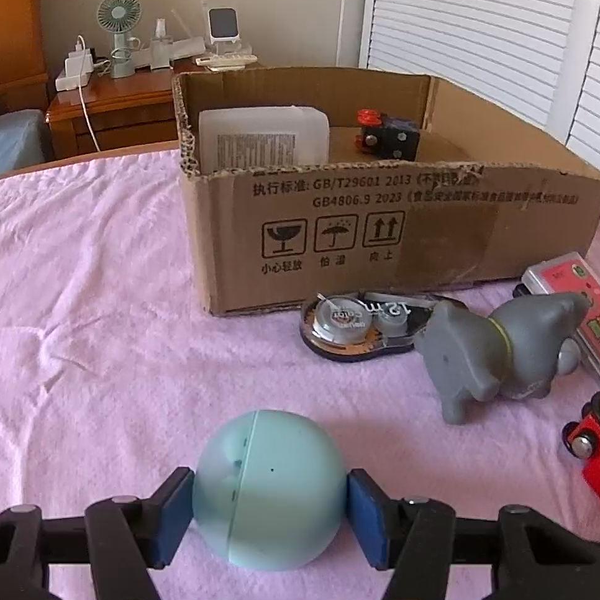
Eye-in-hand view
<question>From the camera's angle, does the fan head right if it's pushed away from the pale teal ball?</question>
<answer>no</answer>
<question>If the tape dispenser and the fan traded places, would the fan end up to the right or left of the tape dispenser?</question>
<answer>right</answer>
